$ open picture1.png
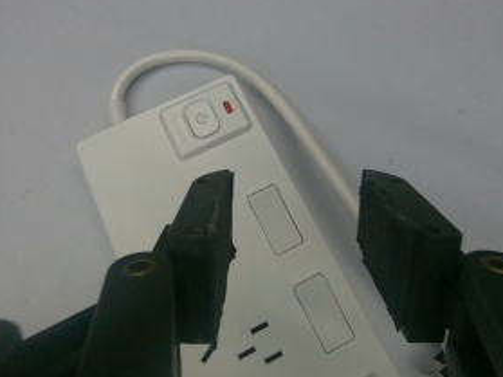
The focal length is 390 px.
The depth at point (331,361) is 15.7 cm.
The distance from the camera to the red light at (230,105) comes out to 18.7 cm.
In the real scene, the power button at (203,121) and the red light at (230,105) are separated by 1.5 cm, point to point.
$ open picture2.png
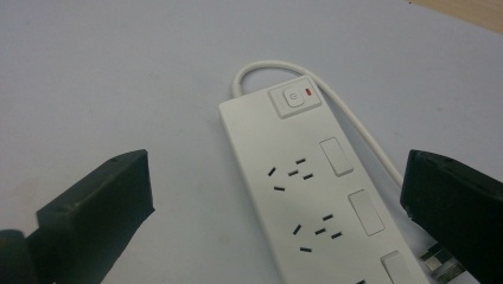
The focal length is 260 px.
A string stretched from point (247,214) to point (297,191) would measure 4.6 cm.
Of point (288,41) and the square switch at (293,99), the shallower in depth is the square switch at (293,99).
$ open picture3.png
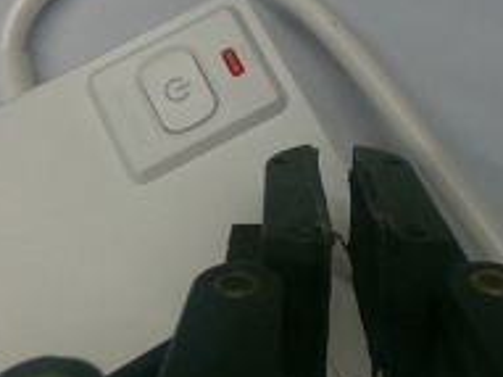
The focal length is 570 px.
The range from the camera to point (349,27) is 15.1 cm.
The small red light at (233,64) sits 12.6 cm from the camera.
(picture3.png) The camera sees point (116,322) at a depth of 12.1 cm.
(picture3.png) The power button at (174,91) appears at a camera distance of 12.6 cm.
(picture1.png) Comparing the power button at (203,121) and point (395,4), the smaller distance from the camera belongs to the power button at (203,121).
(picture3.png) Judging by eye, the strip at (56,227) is 12.6 cm from the camera.
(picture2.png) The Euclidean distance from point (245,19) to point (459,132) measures 23.4 cm.
